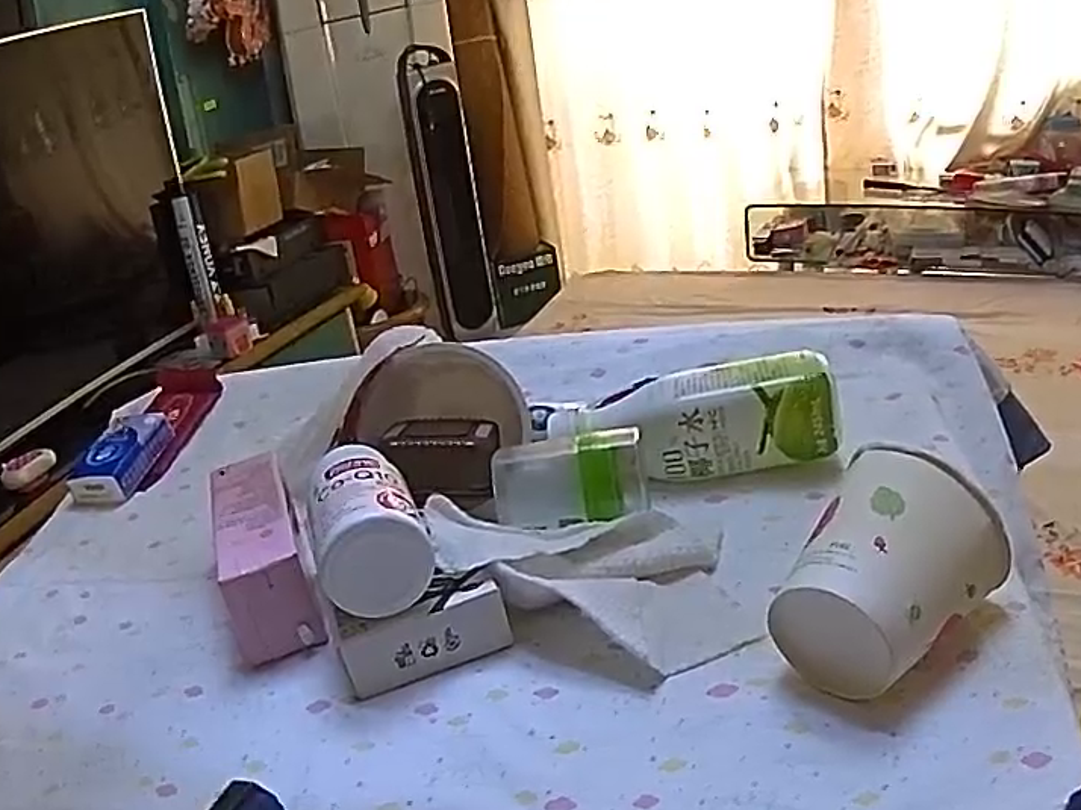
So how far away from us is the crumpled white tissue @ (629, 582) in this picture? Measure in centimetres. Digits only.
40

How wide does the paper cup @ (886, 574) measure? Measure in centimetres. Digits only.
6

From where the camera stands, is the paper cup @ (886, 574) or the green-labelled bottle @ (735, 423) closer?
paper cup

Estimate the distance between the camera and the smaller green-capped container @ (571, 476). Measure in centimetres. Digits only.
43

